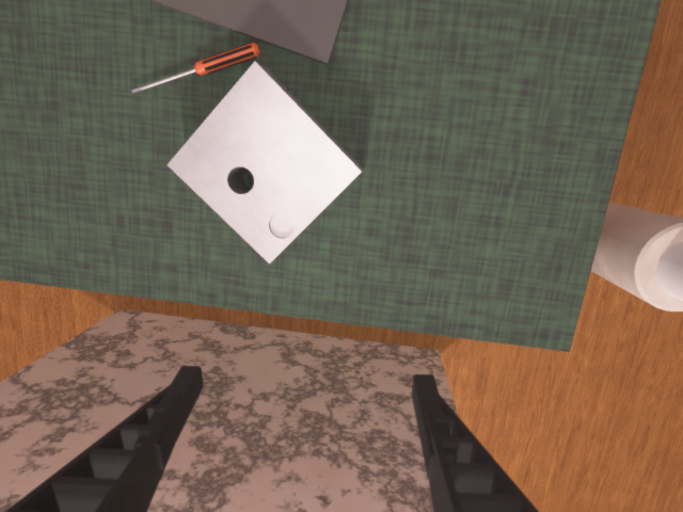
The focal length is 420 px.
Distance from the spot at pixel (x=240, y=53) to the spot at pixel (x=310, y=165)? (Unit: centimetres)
13 cm.

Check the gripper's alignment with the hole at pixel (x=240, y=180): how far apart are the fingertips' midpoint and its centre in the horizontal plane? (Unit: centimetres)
11 cm.

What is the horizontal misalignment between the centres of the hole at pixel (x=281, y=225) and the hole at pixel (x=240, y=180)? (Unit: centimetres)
6 cm.

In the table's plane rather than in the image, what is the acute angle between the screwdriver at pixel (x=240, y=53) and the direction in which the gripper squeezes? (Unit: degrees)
18 deg.

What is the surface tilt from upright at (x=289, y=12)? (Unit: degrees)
90 deg.

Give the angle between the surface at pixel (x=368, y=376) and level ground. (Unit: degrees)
90 deg.

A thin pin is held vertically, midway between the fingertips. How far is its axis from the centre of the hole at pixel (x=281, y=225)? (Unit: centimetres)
7 cm.

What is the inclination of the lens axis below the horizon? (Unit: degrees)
75 deg.

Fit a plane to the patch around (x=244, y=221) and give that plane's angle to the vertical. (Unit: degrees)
90 deg.

